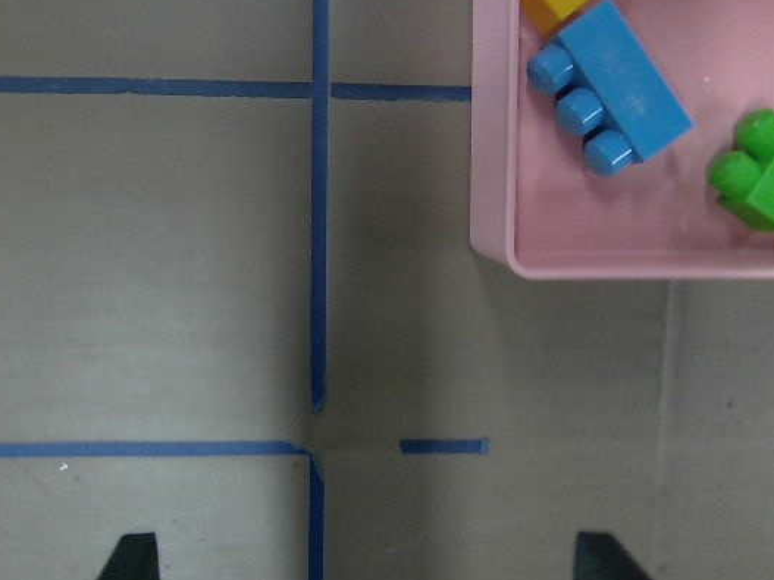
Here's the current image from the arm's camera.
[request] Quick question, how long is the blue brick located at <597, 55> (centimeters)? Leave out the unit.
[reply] 9.4
